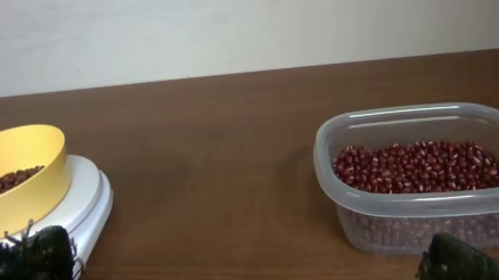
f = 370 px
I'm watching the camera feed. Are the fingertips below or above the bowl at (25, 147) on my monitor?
Below.

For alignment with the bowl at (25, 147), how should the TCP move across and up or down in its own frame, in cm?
Left by 22.8 centimetres, down by 11.2 centimetres.

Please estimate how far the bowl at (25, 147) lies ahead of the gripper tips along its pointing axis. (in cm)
24.6 centimetres.

